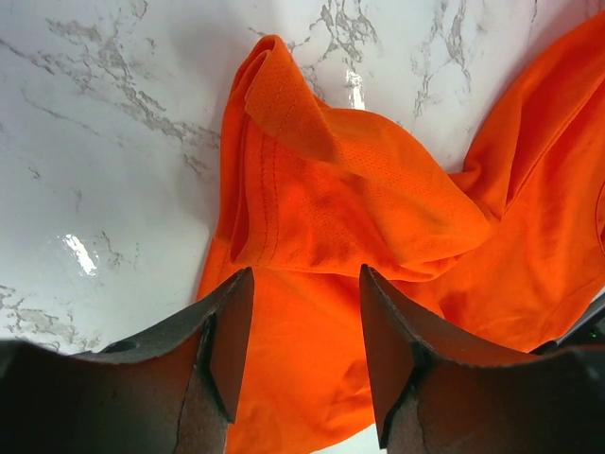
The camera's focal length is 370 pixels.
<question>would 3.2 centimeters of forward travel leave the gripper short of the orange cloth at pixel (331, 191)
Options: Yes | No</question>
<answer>Yes</answer>
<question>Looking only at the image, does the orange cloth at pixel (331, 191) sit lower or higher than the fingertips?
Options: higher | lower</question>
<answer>higher</answer>
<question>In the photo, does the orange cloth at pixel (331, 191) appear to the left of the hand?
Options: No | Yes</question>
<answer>No</answer>
